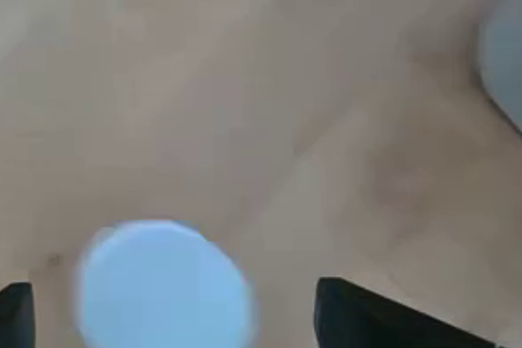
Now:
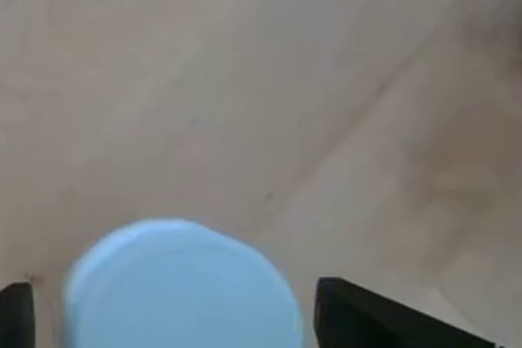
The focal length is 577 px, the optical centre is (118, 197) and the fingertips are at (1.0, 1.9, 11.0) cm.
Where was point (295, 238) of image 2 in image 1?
[270, 231]
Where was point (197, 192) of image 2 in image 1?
[189, 191]
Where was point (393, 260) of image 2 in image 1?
[354, 251]
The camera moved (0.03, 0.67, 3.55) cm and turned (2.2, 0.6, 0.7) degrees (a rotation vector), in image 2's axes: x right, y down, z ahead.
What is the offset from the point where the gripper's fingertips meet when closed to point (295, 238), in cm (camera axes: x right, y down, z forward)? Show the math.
In image 1: (270, 231)
Lens distortion: small
With the camera's turn undone = (270, 231) rotated by (-2.2, -0.6, -0.7) degrees = (265, 251)
Shift in x = 265 − 295 = -30 px
Pixels from centre = 265 − 118 = 147 px
Depth = (focal length × move right − pixels from centre × move ahead) ÷ shift = (577 × 0.03 − 147 × 3.55) ÷ (-30) = (17.31 − 521.85) ÷ (-30) = -504.54 ÷ (-30) = 16.8 cm
Right of the camera = (x − centre x) × depth ÷ focal length = (295 − 118) × 16.8 ÷ 577 = 5.2 cm
Down from the camera = (y − centre y) × depth ÷ focal length = (238 − 197) × 16.8 ÷ 577 = 1.2 cm
From the fingertips = (right, down, depth) − fingertips = (5.2, 1.2, 16.8) − (1.0, 1.9, 11.0) = (4.2, -0.7, 5.8) cm
Between the fingers? no
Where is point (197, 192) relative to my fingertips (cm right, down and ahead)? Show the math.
In image 1: (189, 191)
Lens distortion: small
With the camera's turn undone = (189, 191) rotated by (-2.2, -0.6, -0.7) degrees = (183, 212)
Shift in y = 212 − 192 = 20 px
Pixels from centre = 212 − 197 = 15 px
Depth = (focal length × move down − pixels from centre × move ahead) ÷ shift = (577 × 0.67 − 15 × 3.55) ÷ 20 = (386.59 − 53.25) ÷ 20 = 333.34 ÷ 20 = 16.7 cm
Right of the camera = (x − centre x) × depth ÷ focal length = (197 − 118) × 16.7 ÷ 577 = 2.3 cm
Down from the camera = (y − centre y) × depth ÷ focal length = (192 − 197) × 16.7 ÷ 577 = -0.1 cm
From the fingertips = (right, down, depth) − fingertips = (2.3, -0.1, 16.7) − (1.0, 1.9, 11.0) = (1.3, -2.0, 5.7) cm
Between the fingers? no
